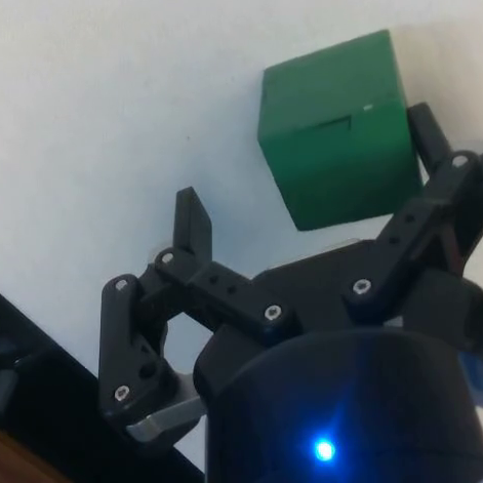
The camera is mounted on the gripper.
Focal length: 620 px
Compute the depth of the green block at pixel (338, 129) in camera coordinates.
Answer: 215 millimeters
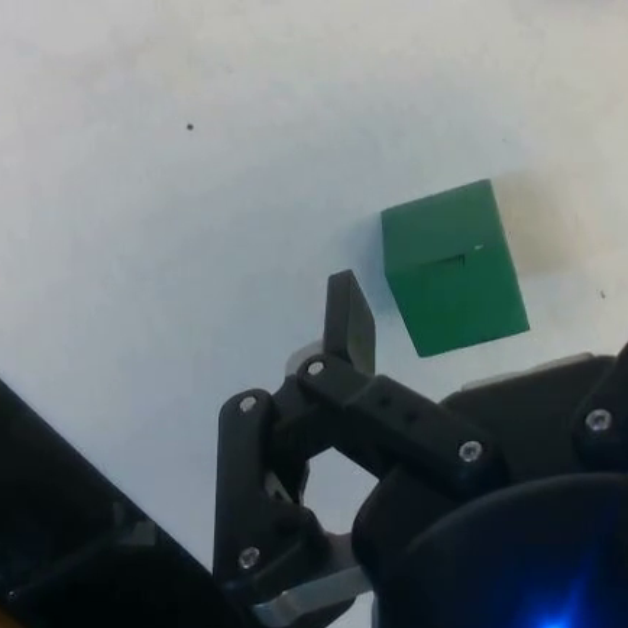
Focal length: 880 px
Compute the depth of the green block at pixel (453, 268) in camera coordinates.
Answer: 353 millimeters
